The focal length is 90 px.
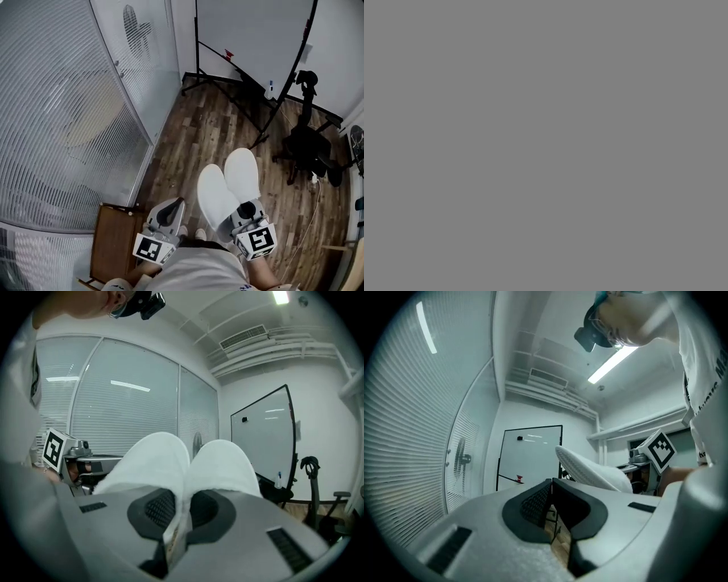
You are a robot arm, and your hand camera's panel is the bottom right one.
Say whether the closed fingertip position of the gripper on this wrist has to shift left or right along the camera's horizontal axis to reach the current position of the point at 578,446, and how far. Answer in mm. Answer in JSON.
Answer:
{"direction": "right", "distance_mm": 886}

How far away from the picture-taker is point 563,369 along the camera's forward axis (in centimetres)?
177.2

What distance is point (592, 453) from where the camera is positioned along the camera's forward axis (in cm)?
267.5

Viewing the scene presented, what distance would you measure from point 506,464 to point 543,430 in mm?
889

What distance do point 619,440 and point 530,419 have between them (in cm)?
259.2

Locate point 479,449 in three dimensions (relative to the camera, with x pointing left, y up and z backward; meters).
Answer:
(1.045, -0.198, -1.069)

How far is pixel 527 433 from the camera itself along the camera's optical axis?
1.36 meters

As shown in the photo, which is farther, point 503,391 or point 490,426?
point 503,391

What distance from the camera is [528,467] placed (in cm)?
118.6

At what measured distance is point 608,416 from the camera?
2442 millimetres

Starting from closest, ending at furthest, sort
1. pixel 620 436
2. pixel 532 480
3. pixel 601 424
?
pixel 532 480
pixel 620 436
pixel 601 424

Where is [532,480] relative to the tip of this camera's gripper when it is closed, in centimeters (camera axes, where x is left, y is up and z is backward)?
(23.6, -55.7, -99.4)

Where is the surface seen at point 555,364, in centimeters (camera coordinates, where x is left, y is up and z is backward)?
(-13.3, 169.3, -166.3)

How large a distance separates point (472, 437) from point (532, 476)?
931 mm

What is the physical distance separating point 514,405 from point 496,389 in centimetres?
82.5

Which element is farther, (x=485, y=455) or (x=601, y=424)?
(x=601, y=424)

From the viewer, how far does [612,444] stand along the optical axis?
227.3 cm

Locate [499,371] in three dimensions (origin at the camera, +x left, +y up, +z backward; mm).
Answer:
(806, 1045, -1074)

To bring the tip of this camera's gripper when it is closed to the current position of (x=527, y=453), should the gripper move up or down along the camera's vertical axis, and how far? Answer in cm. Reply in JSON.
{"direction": "down", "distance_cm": 21.5}

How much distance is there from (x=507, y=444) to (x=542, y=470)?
2.784 ft

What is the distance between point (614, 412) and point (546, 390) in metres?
2.14

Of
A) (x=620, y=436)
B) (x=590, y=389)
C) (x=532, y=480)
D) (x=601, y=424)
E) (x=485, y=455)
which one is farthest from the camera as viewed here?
(x=601, y=424)

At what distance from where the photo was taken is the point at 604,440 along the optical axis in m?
2.46

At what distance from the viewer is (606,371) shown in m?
1.15

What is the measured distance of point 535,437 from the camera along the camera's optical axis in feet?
4.17

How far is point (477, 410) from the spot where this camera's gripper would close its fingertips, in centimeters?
120.1

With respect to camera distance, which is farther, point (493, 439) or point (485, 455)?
point (493, 439)
